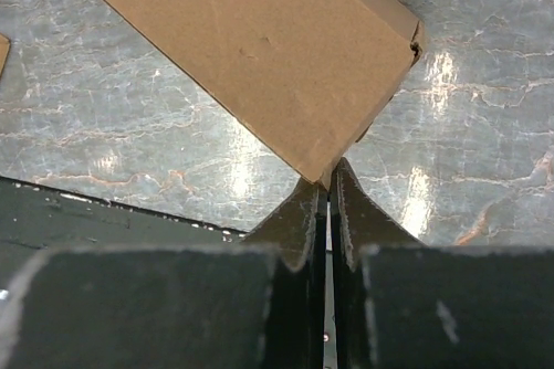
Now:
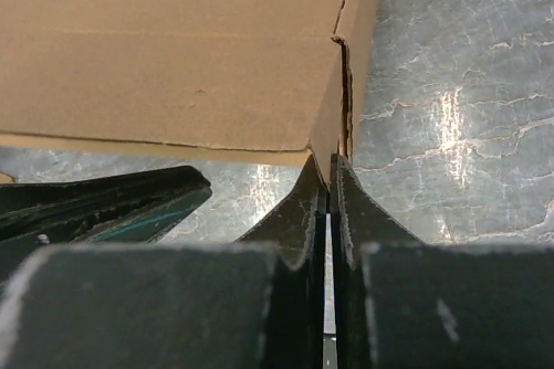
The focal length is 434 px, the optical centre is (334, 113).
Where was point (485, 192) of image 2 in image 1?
[481, 138]
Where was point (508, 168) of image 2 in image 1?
[508, 119]
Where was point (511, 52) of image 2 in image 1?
[539, 5]
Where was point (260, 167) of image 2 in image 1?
hidden
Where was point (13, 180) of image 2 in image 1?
[9, 42]
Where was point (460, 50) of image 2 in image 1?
out of view
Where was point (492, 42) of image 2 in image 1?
out of view
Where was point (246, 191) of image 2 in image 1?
hidden
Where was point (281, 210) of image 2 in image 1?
on the gripper
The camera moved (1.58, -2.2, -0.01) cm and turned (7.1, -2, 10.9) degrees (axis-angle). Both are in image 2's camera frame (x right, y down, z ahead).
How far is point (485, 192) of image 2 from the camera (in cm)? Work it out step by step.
In image 1: (481, 138)
Lens distortion: small
Without the rotation = (481, 138) rotated by (-7.1, 2, -10.9) degrees = (507, 162)
Parallax in y = 162 - 192 = -30 px
Pixels from centre = 162 - 113 = 49 px
Depth = (focal length * move down - pixels from centre * move ahead) / parallax = (434 * (-2.2) - 49 * (-0.01)) / (-30) = (-954.8 - (-0.49)) / (-30) = -954.31 / (-30) = 31.8 cm
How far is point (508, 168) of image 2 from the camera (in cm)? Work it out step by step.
In image 1: (508, 119)
Lens distortion: small
Without the rotation = (508, 119) rotated by (-7.1, 2, -10.9) degrees = (530, 138)
Parallax in y = 138 - 168 = -30 px
Pixels from centre = 138 - 113 = 25 px
Depth = (focal length * move down - pixels from centre * move ahead) / parallax = (434 * (-2.2) - 25 * (-0.01)) / (-30) = (-954.8 - (-0.25)) / (-30) = -954.55 / (-30) = 31.8 cm
